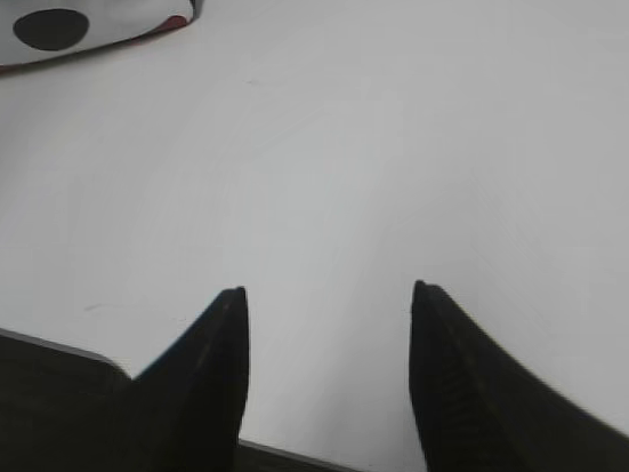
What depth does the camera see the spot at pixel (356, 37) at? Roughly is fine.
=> ~0.49m.
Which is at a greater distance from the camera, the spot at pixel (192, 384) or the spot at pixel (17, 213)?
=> The spot at pixel (17, 213).
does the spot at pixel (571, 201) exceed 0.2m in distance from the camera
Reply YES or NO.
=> YES.
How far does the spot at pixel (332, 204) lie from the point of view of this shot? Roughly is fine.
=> ~0.40m.
